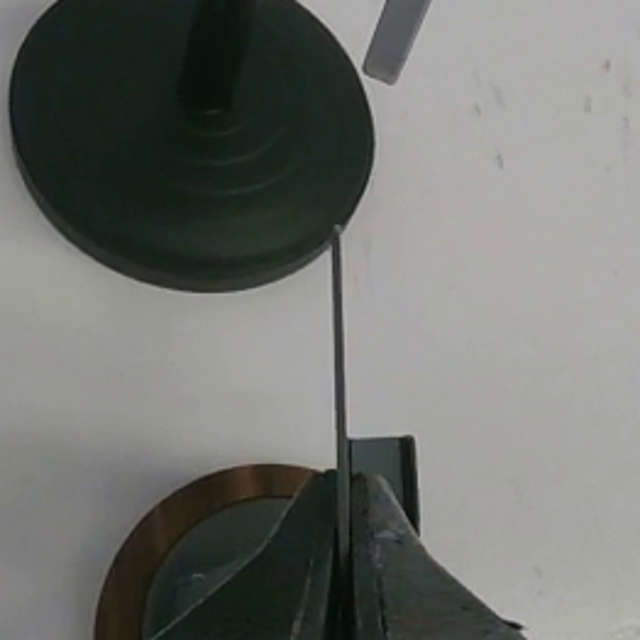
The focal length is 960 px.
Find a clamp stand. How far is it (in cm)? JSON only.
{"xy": [189, 113], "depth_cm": 28.5}
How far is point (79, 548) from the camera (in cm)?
25.5
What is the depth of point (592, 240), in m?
0.334
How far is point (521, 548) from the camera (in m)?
0.289
